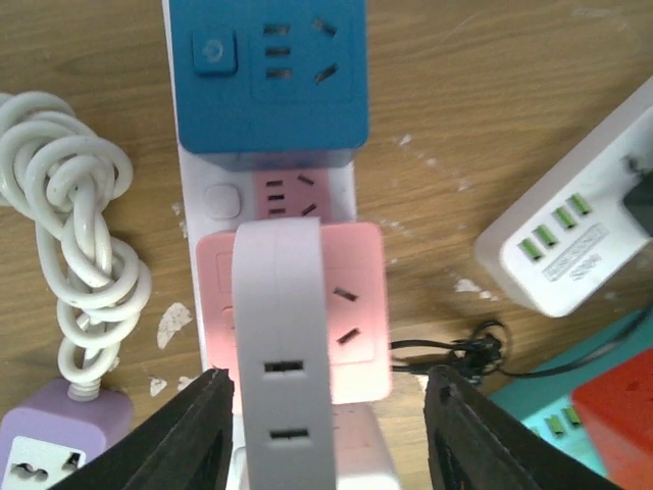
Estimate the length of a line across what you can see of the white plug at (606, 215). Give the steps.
Actual size ≈ 5.8 cm
Edge pixels: (558, 162), (639, 250)
Size in pixels = √((639 - 558)² + (250 - 162)²) = 120 px
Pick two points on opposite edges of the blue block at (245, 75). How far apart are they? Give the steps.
Actual size ≈ 5.8 cm
Edge pixels: (175, 77), (366, 74)
Size in pixels = √((366 - 175)² + (77 - 74)²) = 191 px
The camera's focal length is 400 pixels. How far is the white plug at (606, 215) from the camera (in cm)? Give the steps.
Distance from the camera = focal length · actual size / size in pixels = 400 · 5.8 / 120 = 19.3 cm
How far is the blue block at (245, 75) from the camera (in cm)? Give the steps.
Distance from the camera = focal length · actual size / size in pixels = 400 · 5.8 / 191 = 12.1 cm
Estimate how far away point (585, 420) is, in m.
0.191
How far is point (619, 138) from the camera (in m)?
0.186
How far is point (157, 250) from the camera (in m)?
0.211
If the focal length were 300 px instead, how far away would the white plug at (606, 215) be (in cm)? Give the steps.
Distance from the camera = focal length · actual size / size in pixels = 300 · 5.8 / 120 = 14.5 cm
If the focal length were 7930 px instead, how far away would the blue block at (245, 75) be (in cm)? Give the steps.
Distance from the camera = focal length · actual size / size in pixels = 7930 · 5.8 / 191 = 240.8 cm
